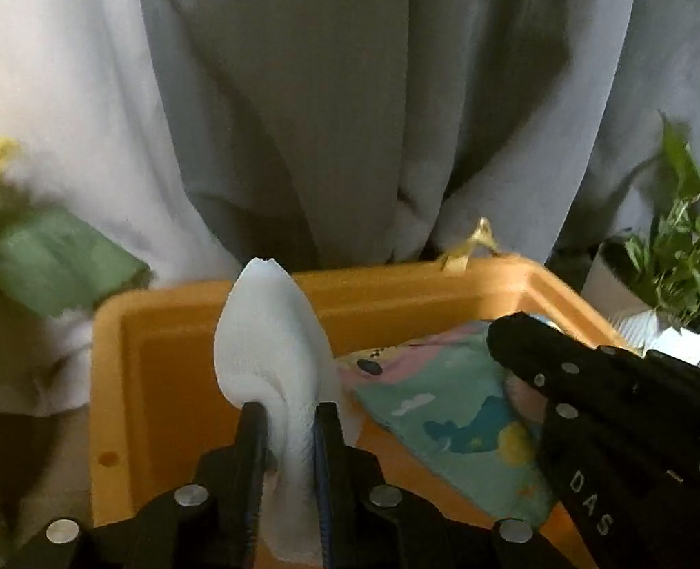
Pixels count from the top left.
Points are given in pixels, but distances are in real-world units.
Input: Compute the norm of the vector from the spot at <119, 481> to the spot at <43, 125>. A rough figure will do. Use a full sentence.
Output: As the crow flies, the spot at <119, 481> to the spot at <43, 125> is 17 centimetres.
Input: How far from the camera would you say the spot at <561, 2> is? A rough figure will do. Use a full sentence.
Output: The camera sees the spot at <561, 2> at a depth of 21 centimetres.
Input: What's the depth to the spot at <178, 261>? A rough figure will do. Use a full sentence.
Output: The camera's distance to the spot at <178, 261> comes out to 26 centimetres.
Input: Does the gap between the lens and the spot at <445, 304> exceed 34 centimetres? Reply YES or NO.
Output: NO.
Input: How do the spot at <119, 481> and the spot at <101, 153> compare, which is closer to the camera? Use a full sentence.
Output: Looking at the spot at <119, 481> and the spot at <101, 153>, what sits nearer the lens is the spot at <119, 481>.
